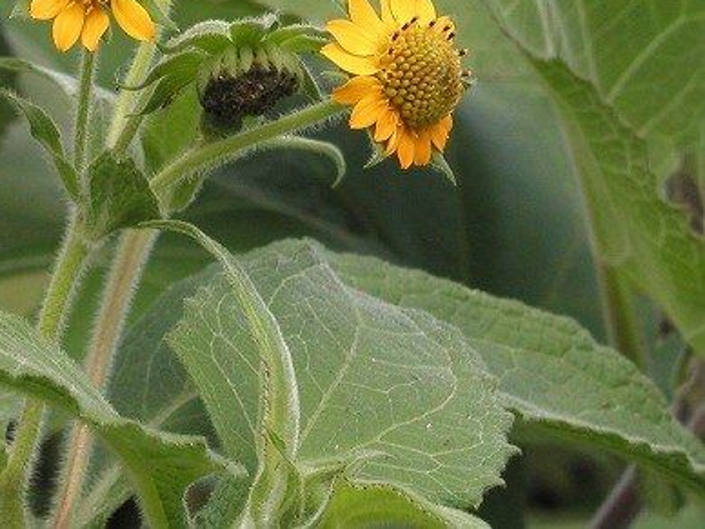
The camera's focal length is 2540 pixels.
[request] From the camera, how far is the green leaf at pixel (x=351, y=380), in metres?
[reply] 0.411 m
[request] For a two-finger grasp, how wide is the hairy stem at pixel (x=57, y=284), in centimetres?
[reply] 0.4 cm
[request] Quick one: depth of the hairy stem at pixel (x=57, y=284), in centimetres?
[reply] 40.4 cm
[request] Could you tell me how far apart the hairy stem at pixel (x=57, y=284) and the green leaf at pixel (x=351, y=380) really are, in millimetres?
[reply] 50 mm
